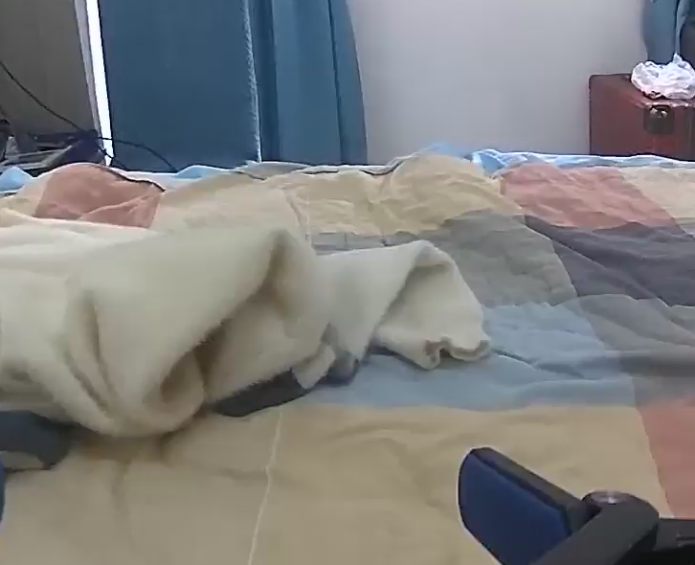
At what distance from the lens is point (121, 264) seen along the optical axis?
48.6 centimetres

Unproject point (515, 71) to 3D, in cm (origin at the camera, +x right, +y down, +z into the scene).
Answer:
(63.0, -76.3, 246.7)

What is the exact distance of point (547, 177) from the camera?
848mm

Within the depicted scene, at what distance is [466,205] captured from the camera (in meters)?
0.76

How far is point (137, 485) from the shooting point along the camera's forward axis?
17.05 inches

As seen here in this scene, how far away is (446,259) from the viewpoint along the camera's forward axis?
0.63 m

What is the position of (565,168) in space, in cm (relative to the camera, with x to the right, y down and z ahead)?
(28.8, -14.8, 89.0)

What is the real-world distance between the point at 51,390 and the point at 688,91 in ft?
6.79

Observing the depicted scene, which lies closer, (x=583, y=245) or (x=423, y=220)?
(x=583, y=245)

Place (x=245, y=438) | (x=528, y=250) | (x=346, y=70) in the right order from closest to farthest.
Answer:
(x=245, y=438) → (x=528, y=250) → (x=346, y=70)

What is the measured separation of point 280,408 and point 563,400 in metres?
0.20

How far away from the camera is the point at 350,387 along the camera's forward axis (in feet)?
1.68

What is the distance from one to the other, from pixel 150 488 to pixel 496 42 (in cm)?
232.5

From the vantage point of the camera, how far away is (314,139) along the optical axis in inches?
95.69

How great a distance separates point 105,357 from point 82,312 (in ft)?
0.12

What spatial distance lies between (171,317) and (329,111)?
205.6cm

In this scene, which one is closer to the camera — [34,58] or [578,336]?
[578,336]

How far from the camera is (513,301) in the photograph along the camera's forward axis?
59.8cm

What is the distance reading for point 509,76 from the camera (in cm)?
247.5

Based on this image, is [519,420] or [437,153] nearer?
[519,420]

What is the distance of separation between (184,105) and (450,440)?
1.34m

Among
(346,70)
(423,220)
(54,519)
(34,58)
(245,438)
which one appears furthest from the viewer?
(346,70)

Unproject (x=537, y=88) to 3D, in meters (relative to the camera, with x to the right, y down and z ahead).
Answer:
(0.718, -0.708, 2.496)
